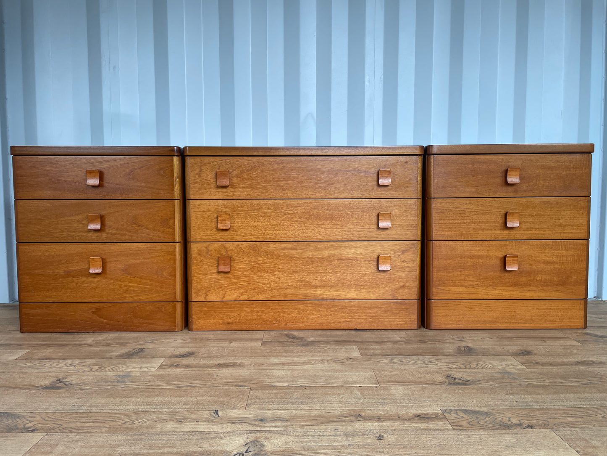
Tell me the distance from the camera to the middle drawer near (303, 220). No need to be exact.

about 4 feet

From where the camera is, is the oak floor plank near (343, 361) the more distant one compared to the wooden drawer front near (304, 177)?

no

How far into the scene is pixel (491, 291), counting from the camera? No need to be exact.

about 4 feet

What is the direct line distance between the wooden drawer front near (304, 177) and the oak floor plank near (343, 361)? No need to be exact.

about 2 feet

